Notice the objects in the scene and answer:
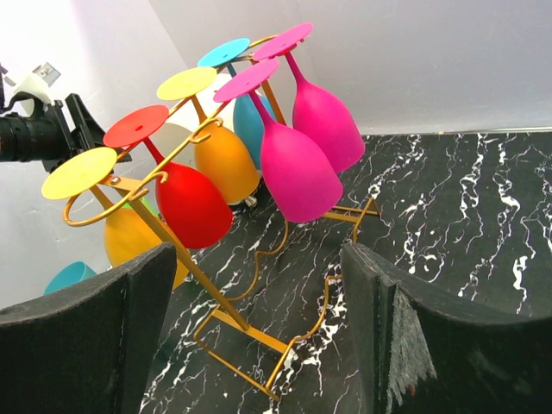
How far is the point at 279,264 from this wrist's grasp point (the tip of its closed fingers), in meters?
0.466

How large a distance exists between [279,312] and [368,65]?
52.3 centimetres

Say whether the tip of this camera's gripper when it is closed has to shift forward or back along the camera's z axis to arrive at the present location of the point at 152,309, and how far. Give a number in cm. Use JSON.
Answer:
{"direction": "back", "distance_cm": 3.3}

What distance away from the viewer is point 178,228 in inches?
16.32

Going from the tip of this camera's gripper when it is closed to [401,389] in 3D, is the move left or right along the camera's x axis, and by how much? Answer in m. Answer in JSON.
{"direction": "right", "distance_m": 0.039}

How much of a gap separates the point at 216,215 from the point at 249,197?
0.317 meters

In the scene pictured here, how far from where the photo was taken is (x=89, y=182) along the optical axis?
0.306 meters

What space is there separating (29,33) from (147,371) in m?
0.856

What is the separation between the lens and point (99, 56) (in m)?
0.797

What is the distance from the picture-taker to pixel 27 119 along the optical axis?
1.436 ft

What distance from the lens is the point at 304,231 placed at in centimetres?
64.1

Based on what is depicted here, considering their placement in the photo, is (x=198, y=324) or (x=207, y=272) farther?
(x=207, y=272)

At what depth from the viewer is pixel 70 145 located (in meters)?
0.457

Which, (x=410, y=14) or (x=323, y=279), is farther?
(x=410, y=14)

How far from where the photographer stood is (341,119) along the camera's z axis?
41.2cm

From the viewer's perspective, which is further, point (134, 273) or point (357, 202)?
point (357, 202)

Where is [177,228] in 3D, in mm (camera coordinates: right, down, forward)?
(-122, 22, 415)

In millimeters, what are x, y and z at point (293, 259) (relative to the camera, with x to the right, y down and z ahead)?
(30, 87, 605)

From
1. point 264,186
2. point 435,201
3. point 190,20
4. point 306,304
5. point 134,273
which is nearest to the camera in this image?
point 134,273

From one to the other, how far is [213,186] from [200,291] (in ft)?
0.933

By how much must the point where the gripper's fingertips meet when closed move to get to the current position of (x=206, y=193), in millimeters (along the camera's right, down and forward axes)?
(-78, -37, 268)

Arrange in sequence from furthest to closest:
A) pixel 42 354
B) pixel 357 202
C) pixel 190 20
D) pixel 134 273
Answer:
1. pixel 190 20
2. pixel 357 202
3. pixel 134 273
4. pixel 42 354

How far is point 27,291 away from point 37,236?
125 mm

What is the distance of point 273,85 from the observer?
87.5 cm

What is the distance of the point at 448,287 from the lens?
1.482 feet

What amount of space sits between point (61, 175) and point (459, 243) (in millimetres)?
510

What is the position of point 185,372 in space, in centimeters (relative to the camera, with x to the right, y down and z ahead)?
(-14.4, 25.3, 52.7)
